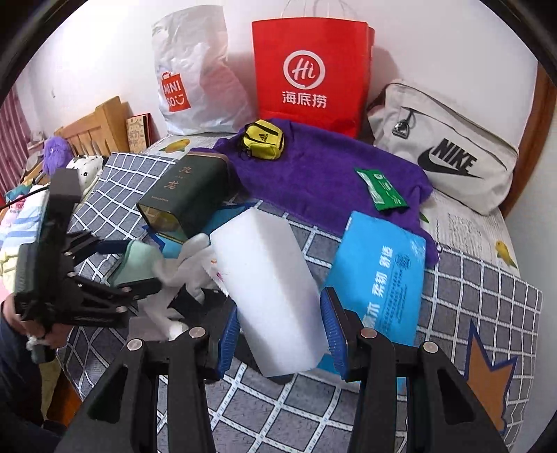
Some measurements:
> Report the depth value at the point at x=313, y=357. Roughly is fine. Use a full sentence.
The point at x=313, y=357 has a depth from the camera of 9 cm.
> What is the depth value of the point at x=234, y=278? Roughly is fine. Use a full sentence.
The camera depth at the point at x=234, y=278 is 10 cm.
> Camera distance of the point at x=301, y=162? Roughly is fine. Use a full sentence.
The camera is separated from the point at x=301, y=162 by 36 cm.
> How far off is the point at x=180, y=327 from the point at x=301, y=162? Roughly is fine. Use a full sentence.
Measured in 3D, the distance from the point at x=301, y=162 to the point at x=180, y=327 is 31 cm.
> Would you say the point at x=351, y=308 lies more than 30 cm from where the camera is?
no
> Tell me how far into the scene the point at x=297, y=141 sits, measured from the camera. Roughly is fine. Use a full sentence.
Along the camera's viewing axis, the point at x=297, y=141 is 41 cm out.
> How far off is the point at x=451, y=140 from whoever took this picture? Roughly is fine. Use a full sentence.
The distance from the camera to the point at x=451, y=140 is 27 cm.
